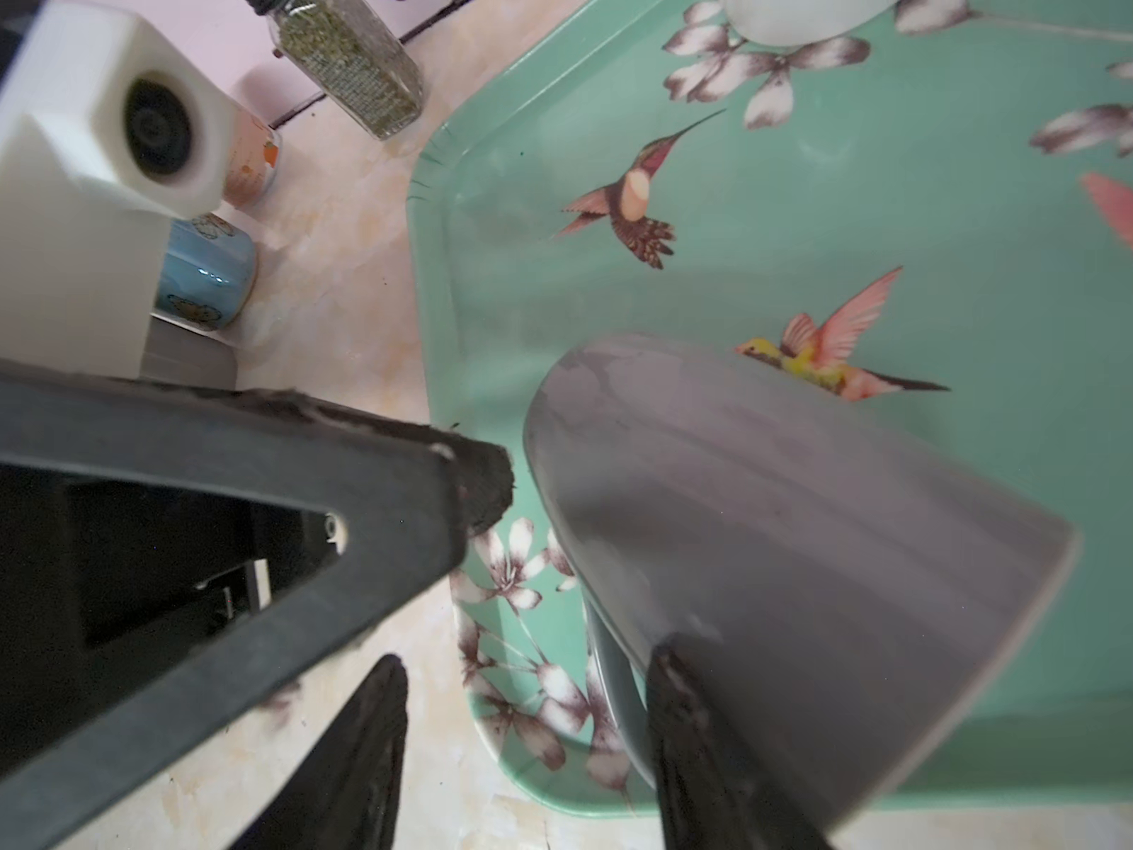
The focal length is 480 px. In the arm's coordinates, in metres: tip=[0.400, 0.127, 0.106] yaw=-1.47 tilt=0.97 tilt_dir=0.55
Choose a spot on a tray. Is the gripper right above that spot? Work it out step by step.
Tray: pixel (941, 134)
Where the gripper would land: (653, 642)
Error right in the image ~ 0.113 m
Error up in the image ~ 0.143 m
Image right, in the arm's axes = (cos(yaw), sin(yaw)) = (cos(-1.47), sin(-1.47)) = (0.101, -0.995)
Image up, in the arm's axes = (-sin(yaw), cos(yaw)) = (0.995, 0.101)
Move = error right * image right + error up * image up = 0.113 * (0.101, -0.995) + 0.143 * (0.995, 0.101) = (0.154, -0.098) m
New position = tip + move = (0.400, 0.127) + (0.154, -0.098) = (0.554, 0.029) m
Distance to move = sqrt(0.154**2 + (-0.098)**2) = 0.183 m
Lined up (within 0.02 m)? 0.183 >= 0.02, so no
